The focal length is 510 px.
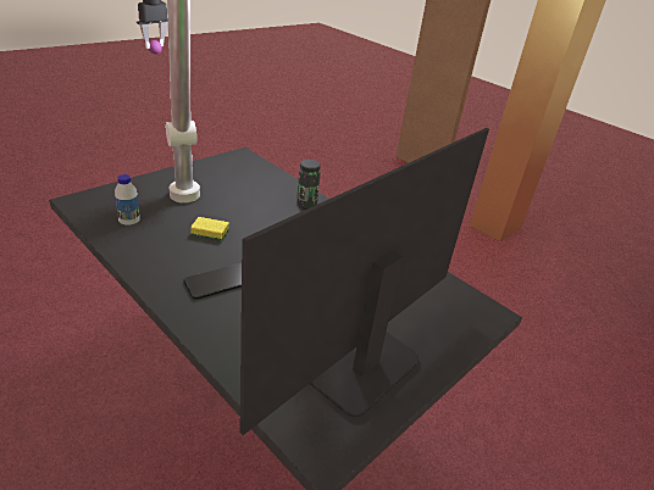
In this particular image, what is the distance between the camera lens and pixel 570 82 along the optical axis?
8.215 feet

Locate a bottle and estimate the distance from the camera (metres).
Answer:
[126, 200], 1.322 metres

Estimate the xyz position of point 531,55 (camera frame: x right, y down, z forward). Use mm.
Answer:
(988, -916, 2409)

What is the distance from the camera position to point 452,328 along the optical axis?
116.2 cm

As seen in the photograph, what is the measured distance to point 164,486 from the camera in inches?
63.05

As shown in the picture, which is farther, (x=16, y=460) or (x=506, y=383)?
(x=506, y=383)

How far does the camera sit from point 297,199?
4.981 feet

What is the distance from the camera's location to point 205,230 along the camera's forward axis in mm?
1336

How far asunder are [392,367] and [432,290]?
0.29 meters

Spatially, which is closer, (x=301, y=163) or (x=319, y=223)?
(x=319, y=223)

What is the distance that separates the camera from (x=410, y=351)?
1078 millimetres

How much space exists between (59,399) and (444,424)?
1363 millimetres

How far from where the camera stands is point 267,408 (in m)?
0.83

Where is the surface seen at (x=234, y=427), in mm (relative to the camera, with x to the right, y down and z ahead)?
(-315, 626, 1789)

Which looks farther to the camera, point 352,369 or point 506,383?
point 506,383

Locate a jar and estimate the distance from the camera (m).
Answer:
(308,183), 1.461 m

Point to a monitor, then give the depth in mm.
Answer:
(348, 283), 841 mm

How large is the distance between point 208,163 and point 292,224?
112.1cm

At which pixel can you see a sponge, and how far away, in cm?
(209, 228), 134.1 cm

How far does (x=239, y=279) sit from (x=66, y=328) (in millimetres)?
1224

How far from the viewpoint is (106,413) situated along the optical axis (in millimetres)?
1786
